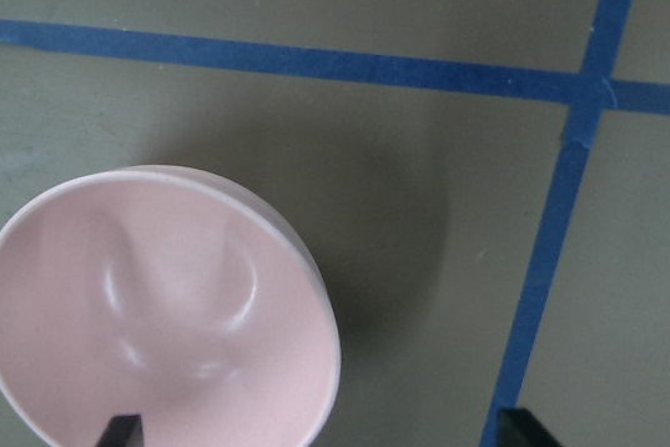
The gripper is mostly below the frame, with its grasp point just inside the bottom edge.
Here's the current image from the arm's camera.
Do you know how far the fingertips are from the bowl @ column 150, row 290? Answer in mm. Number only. 101
